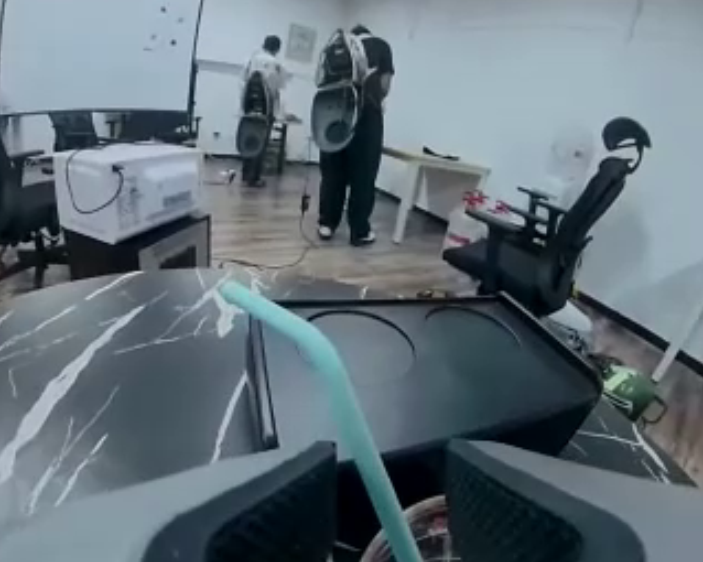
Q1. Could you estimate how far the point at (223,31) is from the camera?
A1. 401.5 centimeters.

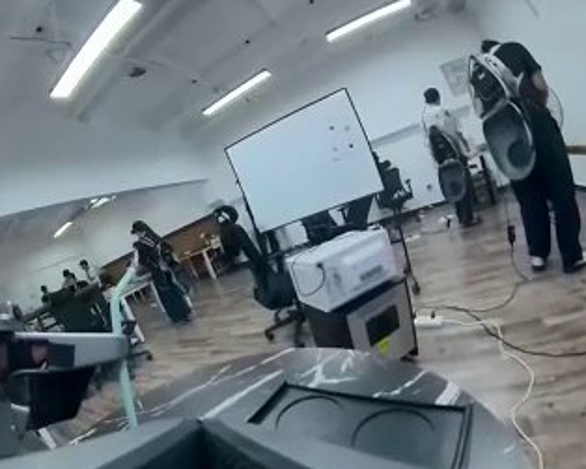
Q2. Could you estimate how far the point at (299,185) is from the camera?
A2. 261.1 centimeters.

